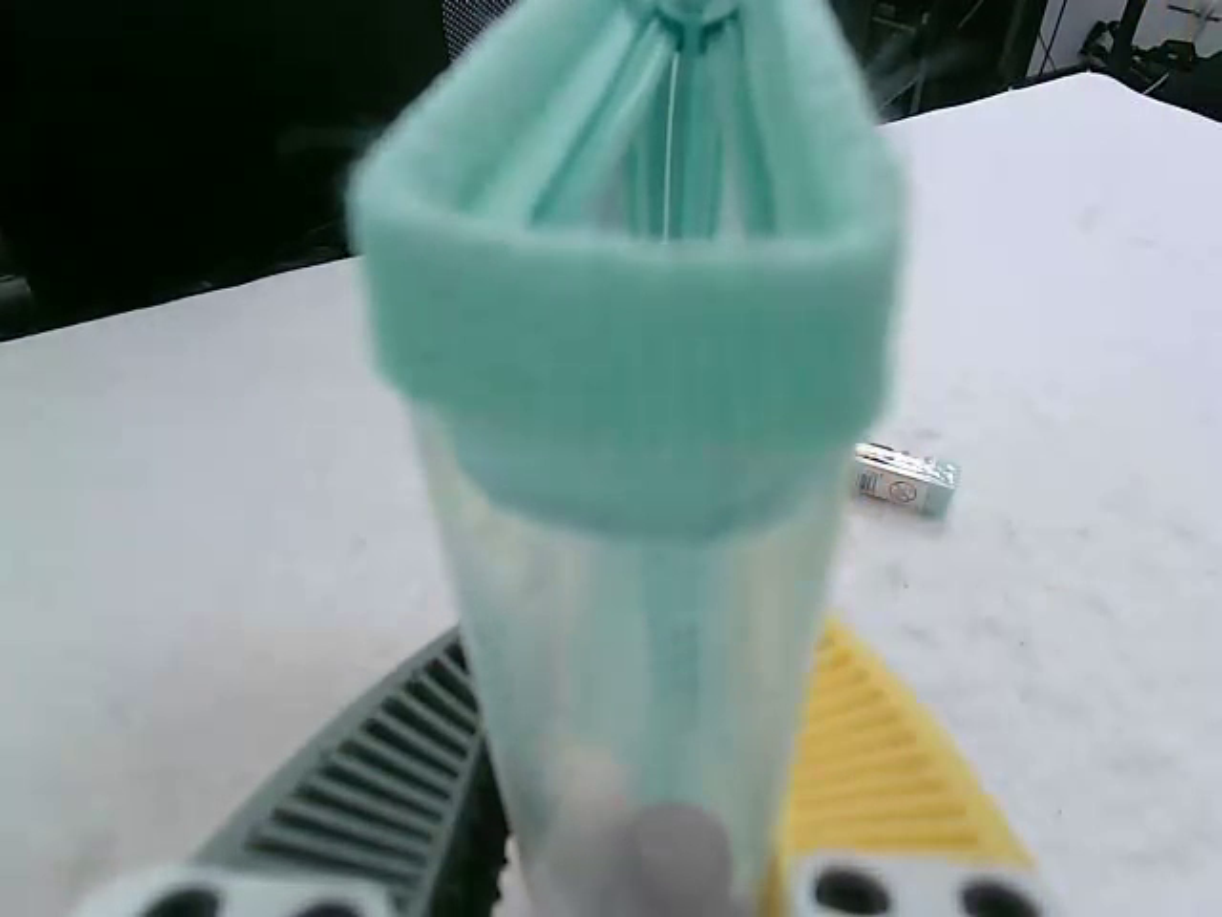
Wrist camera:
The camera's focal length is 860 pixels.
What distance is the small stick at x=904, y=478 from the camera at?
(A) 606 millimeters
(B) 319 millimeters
(B) 319 millimeters
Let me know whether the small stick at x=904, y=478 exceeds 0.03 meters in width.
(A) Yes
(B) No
(B) No
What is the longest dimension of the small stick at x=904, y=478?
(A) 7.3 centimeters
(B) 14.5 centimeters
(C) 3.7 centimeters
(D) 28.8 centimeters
(C) 3.7 centimeters
